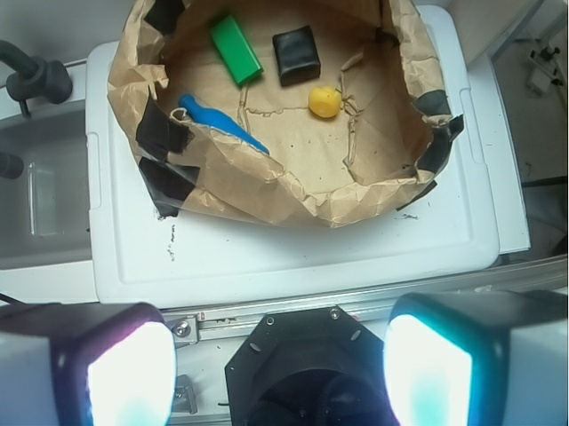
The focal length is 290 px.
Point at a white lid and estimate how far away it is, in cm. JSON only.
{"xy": [268, 257], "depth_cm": 28.8}
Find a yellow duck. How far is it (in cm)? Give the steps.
Position in the image: (324, 101)
Edge pixels: (308, 102), (341, 102)
Size in pixels = 341 − 308 = 33 px
Real size ≈ 3.1 cm
Depth = focal length × real size / size in pixels = 290 × 3.1 / 33 = 27.2 cm
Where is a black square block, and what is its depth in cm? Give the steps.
Position in the image: (295, 55)
Edge pixels: (289, 31), (302, 83)
Size in pixels = √((302 − 289)² + (83 − 31)²) = 54 px
Real size ≈ 5.1 cm
Depth = focal length × real size / size in pixels = 290 × 5.1 / 54 = 27.4 cm
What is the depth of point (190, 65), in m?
0.308
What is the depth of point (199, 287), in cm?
28.7
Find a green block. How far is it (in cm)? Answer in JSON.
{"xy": [236, 49], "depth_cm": 28.5}
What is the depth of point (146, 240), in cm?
29.5
